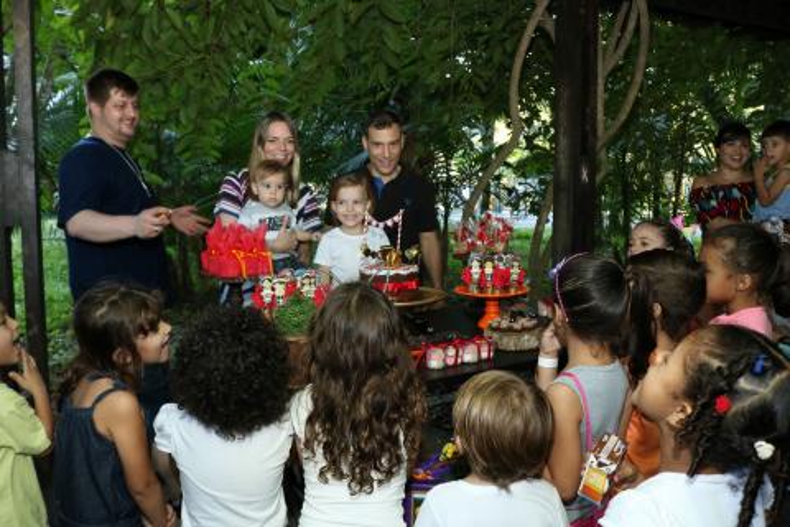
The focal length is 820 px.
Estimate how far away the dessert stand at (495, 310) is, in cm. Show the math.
Opposite edges: (453, 291), (527, 291)
True size ≈ 31.0 cm
Size in the image = 527 - 453 = 74 px
Distance from the camera = focal length * true size / size in the image = 820 * 31.0 / 74 = 343.5 cm
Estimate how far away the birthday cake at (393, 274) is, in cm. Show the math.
Opposite edges: (360, 271), (419, 271)
True size ≈ 23.1 cm
Size in the image = 419 - 360 = 59 px
Distance from the camera = focal length * true size / size in the image = 820 * 23.1 / 59 = 321.1 cm
